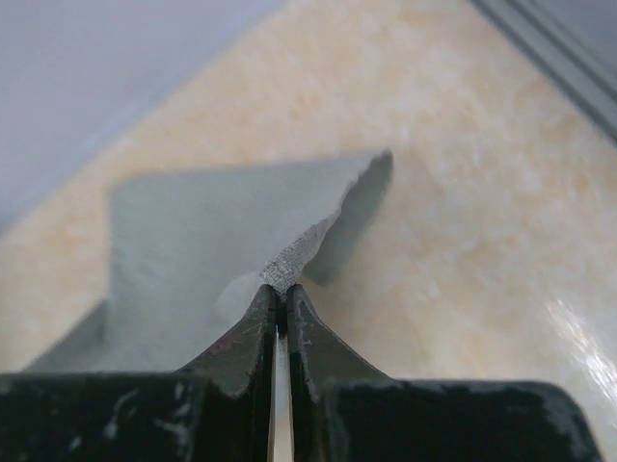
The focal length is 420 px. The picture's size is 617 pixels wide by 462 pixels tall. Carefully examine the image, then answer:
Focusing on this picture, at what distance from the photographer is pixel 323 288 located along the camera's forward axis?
467mm

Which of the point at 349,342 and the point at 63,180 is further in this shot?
the point at 63,180

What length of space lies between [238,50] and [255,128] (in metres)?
0.14

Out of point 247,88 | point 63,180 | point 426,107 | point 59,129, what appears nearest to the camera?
point 426,107

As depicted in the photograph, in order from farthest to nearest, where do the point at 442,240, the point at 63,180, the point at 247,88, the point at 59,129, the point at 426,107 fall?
the point at 63,180 > the point at 59,129 > the point at 247,88 > the point at 426,107 > the point at 442,240

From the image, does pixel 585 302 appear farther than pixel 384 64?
No

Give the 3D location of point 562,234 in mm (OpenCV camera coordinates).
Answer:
(234, 3, 389)

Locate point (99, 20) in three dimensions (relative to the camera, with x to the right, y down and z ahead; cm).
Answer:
(-28.0, -28.2, 54.6)

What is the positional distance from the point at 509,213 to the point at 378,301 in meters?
0.16

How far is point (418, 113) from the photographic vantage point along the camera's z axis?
478 mm

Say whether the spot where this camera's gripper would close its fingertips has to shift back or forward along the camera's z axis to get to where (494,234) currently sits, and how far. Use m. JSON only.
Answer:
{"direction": "forward", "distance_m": 0.263}

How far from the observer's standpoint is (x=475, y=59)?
467mm

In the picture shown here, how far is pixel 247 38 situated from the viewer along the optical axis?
62.0 cm

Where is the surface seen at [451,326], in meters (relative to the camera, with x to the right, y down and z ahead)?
(0.138, 0.093, 0.405)

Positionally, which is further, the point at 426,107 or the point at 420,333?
the point at 426,107

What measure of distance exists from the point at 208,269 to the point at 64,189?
360mm

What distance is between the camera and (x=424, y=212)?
0.45m

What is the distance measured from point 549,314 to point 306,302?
338 mm

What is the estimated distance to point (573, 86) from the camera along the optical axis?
1.388 ft

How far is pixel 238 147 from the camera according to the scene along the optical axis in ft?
1.87

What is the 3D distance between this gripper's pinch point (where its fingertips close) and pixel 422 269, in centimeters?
30.9

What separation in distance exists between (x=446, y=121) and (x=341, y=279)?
0.21 meters

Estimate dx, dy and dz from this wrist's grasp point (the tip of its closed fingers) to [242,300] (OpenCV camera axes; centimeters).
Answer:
(-7.0, 6.2, 34.4)

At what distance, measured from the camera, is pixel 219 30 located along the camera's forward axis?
63.0 centimetres

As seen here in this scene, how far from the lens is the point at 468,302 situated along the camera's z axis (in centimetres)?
40.5

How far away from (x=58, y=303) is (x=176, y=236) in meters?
0.24

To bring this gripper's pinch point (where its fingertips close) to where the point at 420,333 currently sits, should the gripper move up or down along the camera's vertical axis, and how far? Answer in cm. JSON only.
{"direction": "down", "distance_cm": 8.0}
